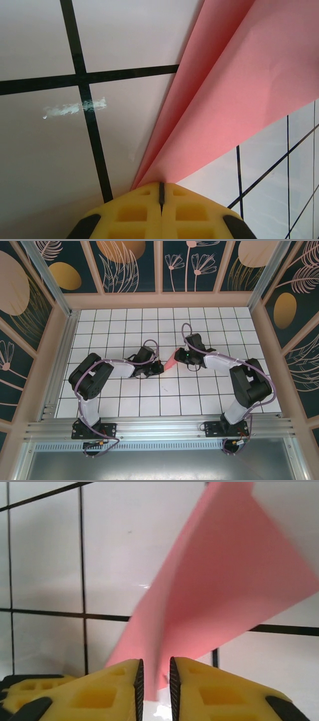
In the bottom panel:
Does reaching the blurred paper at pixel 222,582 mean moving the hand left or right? That's right.
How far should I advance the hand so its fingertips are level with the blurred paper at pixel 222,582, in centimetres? The blurred paper at pixel 222,582: 5.2 centimetres.
